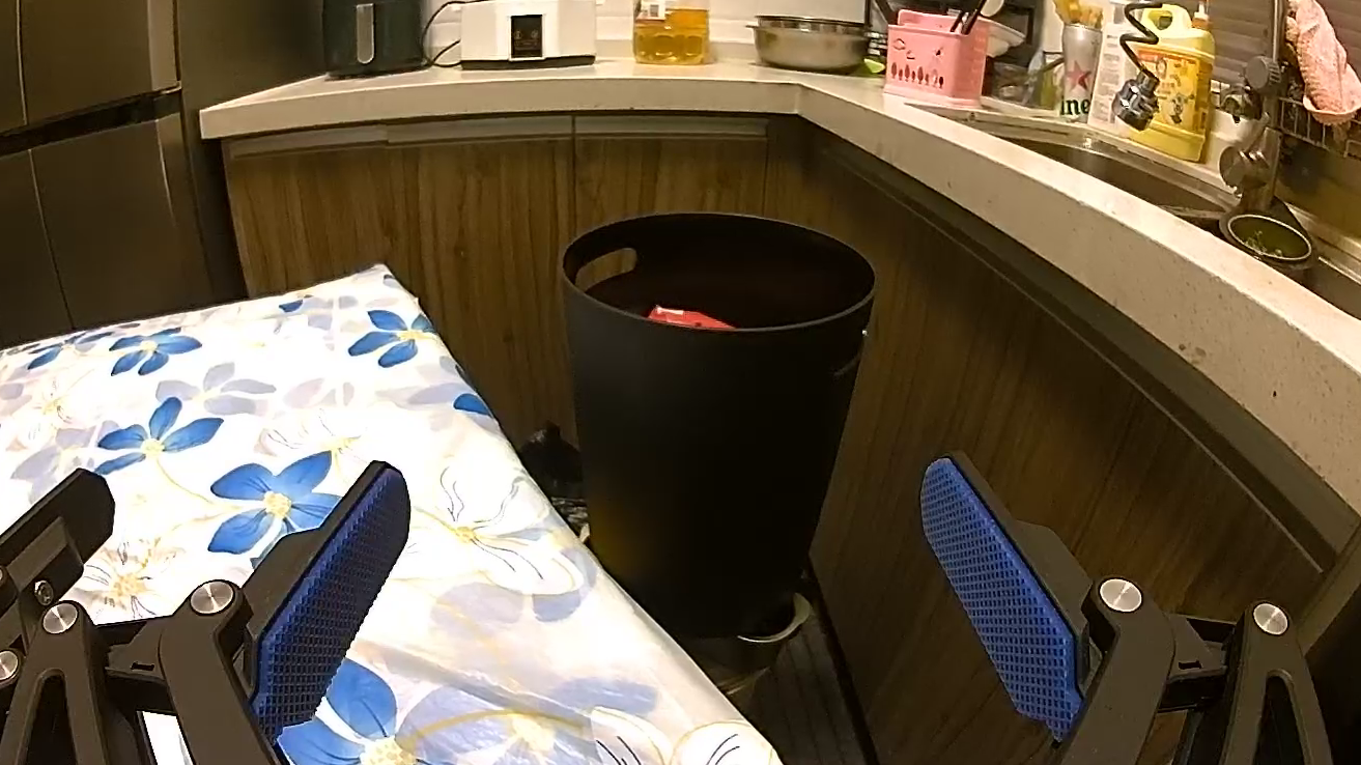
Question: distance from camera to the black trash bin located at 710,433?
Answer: 37.6 cm

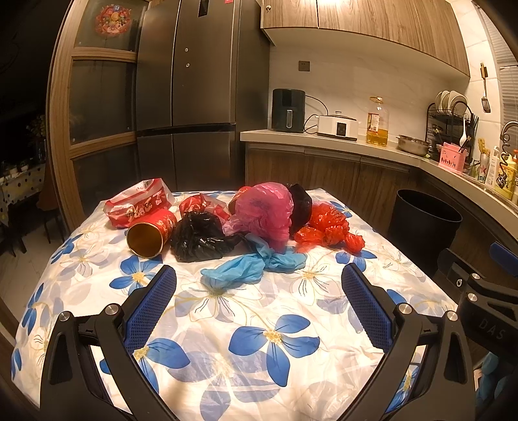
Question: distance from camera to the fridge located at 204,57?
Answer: 75.8 cm

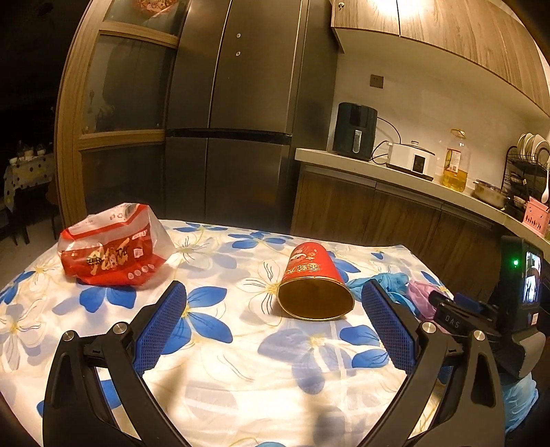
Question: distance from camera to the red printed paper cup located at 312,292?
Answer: 19.6 cm

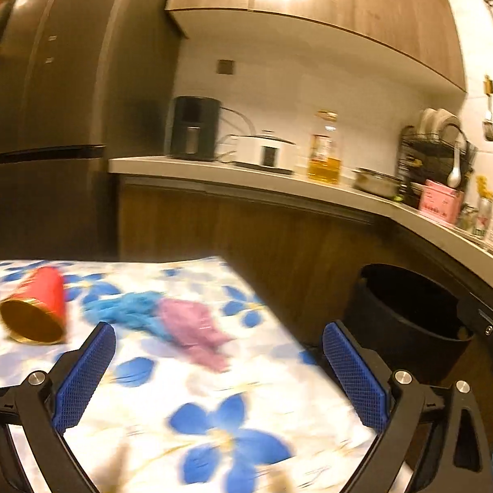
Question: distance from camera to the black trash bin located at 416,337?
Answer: 20.4 cm

